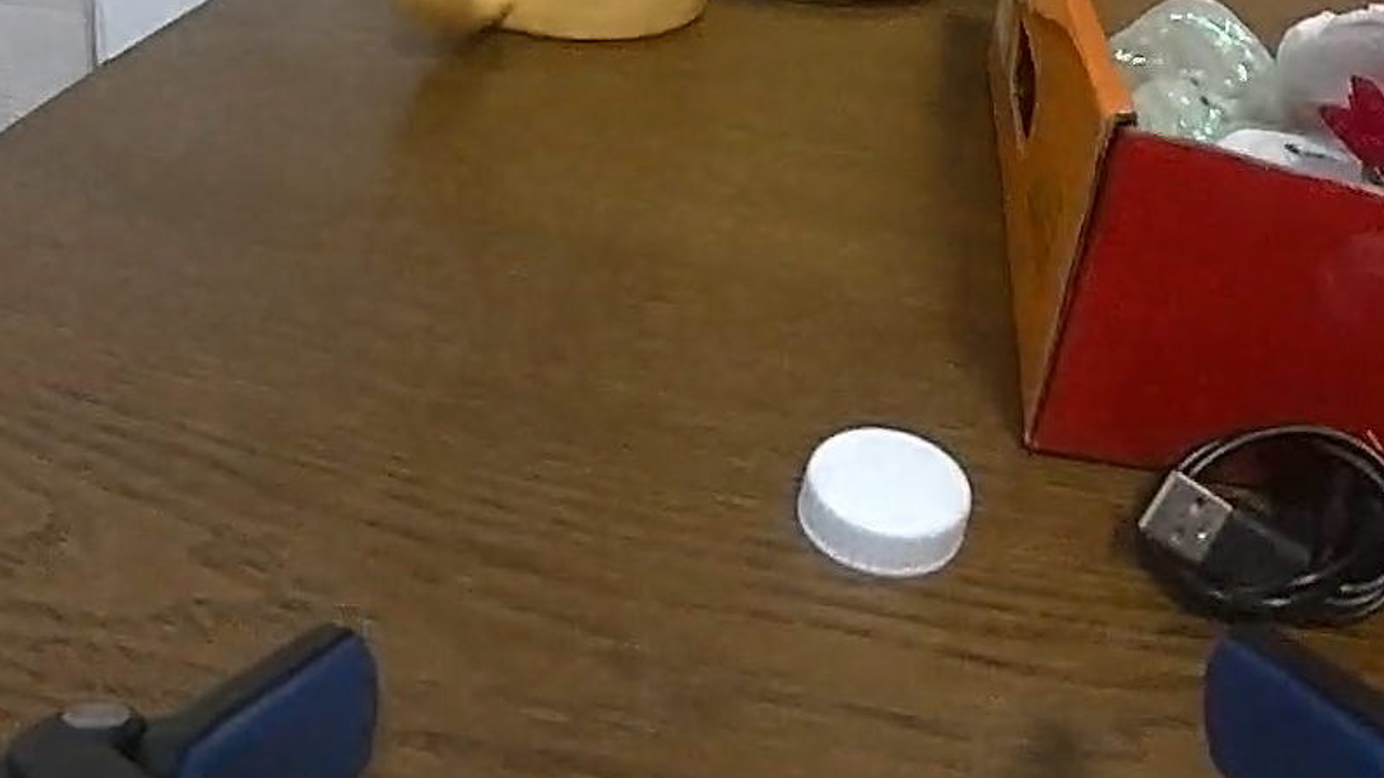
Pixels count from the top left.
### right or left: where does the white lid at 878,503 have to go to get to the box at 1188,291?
Right.

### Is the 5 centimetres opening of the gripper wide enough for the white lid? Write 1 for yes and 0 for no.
1

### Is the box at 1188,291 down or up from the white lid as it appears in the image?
Up.

